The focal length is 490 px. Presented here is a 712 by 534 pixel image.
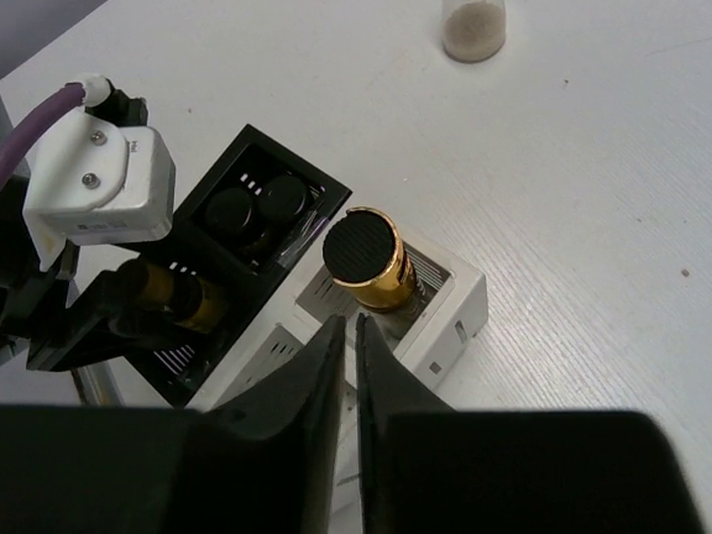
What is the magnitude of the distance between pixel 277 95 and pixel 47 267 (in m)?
0.375

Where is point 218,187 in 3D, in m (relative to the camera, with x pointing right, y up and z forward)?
(-0.103, 0.060, 0.367)

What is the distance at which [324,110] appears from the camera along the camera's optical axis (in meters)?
0.519

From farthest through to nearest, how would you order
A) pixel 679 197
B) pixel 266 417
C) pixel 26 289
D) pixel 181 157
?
pixel 181 157, pixel 679 197, pixel 26 289, pixel 266 417

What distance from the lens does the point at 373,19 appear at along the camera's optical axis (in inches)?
21.24

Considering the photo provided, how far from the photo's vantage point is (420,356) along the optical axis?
288 millimetres

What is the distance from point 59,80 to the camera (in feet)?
2.114

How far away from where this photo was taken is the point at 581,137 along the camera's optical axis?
437 mm

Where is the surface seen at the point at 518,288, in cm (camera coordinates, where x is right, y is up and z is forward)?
(14.0, -1.9, 41.2)

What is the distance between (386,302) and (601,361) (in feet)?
0.701

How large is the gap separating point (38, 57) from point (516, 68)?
62.8 centimetres

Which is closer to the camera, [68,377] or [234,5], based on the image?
[68,377]

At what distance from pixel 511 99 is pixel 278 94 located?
0.250 metres

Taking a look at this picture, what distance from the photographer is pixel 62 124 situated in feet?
0.695

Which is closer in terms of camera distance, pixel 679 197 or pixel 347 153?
pixel 679 197

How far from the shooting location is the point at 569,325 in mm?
392

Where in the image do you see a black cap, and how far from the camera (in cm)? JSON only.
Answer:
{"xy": [364, 258], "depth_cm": 24.3}

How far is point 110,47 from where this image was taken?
0.638m

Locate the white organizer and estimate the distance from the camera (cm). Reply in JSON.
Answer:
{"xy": [465, 308], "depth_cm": 30.3}
